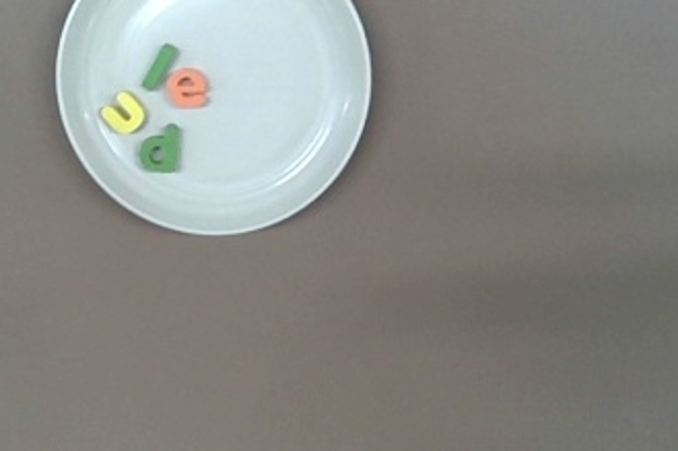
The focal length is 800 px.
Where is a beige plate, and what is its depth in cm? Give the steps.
Pixel: (279, 11)
Opposite edges: (56, 78), (371, 78)
Span in pixels = 371 − 56 = 315 px
Actual span ≈ 19.9 cm
Depth = focal length × actual span ÷ span in pixels = 800 × 19.9 ÷ 315 = 50.5 cm
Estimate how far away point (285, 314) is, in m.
0.564
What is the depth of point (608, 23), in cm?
51.8
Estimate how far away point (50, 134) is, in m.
0.535
